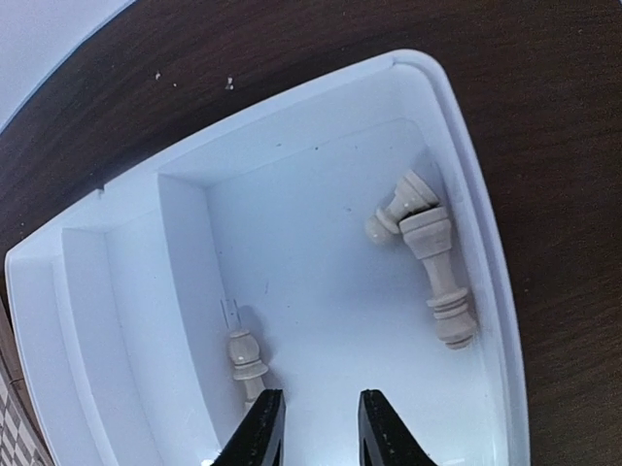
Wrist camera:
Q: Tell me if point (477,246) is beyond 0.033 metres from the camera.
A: yes
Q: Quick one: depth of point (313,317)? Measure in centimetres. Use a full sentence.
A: The distance from the camera to point (313,317) is 12.8 centimetres.
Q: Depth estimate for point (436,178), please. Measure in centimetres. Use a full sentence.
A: Point (436,178) sits 11.5 centimetres from the camera.
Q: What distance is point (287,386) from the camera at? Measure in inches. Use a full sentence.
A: Point (287,386) appears at a camera distance of 5.1 inches.
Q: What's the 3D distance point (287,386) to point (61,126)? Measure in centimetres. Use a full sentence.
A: The direct distance between point (287,386) and point (61,126) works out to 25.9 centimetres.
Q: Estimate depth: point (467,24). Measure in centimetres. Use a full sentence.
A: From the viewpoint of this photo, point (467,24) is 11.8 centimetres away.
